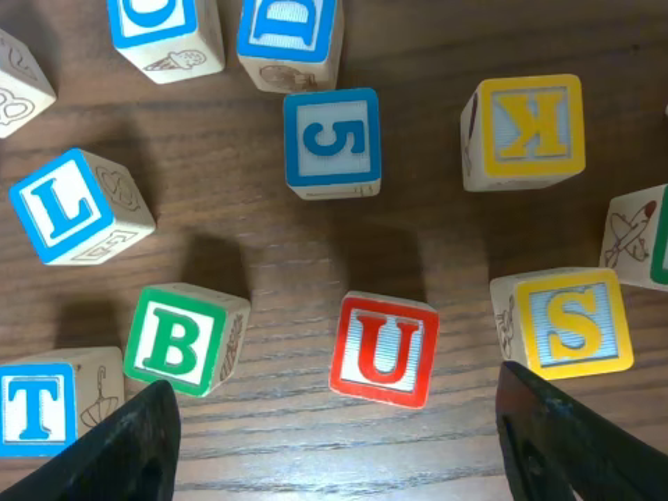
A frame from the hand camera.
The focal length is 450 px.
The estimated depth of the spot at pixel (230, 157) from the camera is 6.9 inches.
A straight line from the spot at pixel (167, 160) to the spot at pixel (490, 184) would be 4.8 inches long.
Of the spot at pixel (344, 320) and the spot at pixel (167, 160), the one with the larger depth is the spot at pixel (167, 160).
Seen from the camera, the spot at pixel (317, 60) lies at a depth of 5.6 inches.
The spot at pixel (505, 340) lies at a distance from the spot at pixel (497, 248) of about 1.3 inches.
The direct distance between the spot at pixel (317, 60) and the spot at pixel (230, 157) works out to 2.1 inches.
